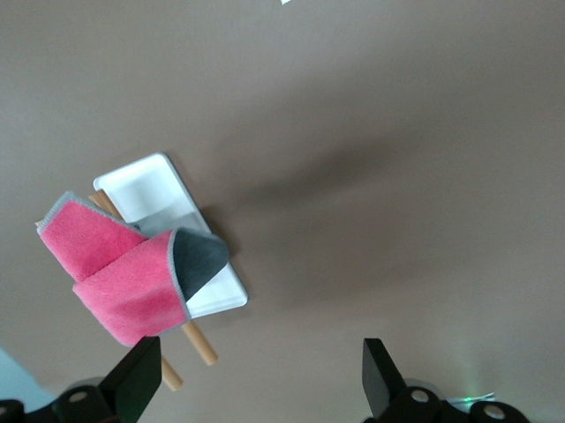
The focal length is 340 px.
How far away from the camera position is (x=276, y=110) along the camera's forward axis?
36.4 cm

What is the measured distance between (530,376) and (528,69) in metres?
0.449

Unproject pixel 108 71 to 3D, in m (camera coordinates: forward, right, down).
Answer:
(0.361, -0.189, -0.153)

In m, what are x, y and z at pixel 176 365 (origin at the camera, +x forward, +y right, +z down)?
(0.575, -0.185, 0.254)

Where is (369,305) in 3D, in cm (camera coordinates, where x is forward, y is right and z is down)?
(47.6, 11.7, 12.6)

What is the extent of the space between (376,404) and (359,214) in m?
0.299

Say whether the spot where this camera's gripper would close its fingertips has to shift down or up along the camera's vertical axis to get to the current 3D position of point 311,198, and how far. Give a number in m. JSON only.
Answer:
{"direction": "up", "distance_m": 0.082}

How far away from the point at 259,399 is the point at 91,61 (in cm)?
56.7

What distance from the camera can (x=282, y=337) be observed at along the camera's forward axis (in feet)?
1.708

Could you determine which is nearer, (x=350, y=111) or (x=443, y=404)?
(x=443, y=404)

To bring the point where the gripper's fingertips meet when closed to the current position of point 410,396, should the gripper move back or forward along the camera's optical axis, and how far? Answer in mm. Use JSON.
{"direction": "back", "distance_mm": 60}

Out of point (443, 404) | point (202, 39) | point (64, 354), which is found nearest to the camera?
point (443, 404)

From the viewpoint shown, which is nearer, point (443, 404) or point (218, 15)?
point (443, 404)

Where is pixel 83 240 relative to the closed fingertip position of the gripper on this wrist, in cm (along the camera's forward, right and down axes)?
(15.0, -17.6, -3.9)

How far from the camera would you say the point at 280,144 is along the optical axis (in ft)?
1.251

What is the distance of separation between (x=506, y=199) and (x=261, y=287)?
1.056 ft

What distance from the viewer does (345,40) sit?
1.074ft

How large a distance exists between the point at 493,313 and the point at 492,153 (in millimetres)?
231

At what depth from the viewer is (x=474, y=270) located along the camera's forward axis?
0.434 metres

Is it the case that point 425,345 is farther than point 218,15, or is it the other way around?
point 425,345

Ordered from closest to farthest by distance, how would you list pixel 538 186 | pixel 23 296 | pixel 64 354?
pixel 538 186
pixel 23 296
pixel 64 354

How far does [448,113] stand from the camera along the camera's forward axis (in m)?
0.349

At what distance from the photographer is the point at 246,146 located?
15.19 inches

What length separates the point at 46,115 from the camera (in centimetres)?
39.0

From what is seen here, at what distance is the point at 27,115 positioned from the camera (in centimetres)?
39.2

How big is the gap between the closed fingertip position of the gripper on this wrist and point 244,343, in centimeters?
39.9

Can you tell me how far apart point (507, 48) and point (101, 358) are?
28.12 inches
